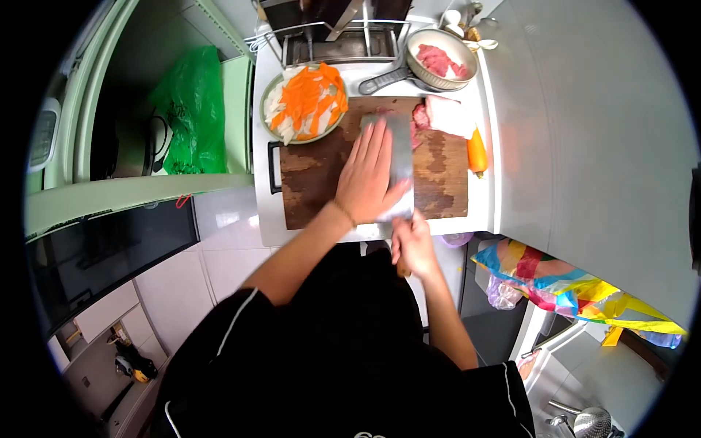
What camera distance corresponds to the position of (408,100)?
47.2 cm

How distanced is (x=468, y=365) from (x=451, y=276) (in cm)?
126.6

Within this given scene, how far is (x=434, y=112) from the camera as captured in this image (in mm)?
435

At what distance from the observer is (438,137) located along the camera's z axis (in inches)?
19.27

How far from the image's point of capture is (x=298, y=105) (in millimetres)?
404

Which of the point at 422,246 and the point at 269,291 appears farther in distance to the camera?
the point at 422,246

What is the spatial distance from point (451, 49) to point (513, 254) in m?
0.527

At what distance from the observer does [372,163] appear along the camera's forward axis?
370 mm

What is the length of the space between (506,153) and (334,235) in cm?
50.2

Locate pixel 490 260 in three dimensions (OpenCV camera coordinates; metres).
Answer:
(0.347, 0.115, 0.557)

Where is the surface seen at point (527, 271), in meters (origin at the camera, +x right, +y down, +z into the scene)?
(0.354, 0.115, 0.395)

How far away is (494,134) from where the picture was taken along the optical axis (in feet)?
1.579

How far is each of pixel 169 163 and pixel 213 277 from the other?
48.36 inches

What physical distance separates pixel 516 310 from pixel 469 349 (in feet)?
2.060

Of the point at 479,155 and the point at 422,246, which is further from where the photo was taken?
the point at 479,155

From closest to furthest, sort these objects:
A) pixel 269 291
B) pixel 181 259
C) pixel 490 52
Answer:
pixel 269 291
pixel 490 52
pixel 181 259

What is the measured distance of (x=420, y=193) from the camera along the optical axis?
514 millimetres

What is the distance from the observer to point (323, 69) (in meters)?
0.419

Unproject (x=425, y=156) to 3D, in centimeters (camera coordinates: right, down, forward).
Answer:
(13.8, -14.5, 49.7)

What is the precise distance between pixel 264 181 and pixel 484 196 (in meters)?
0.555

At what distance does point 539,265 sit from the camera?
0.361 m

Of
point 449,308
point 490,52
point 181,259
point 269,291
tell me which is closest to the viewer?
point 269,291

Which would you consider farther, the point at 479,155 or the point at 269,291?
the point at 479,155
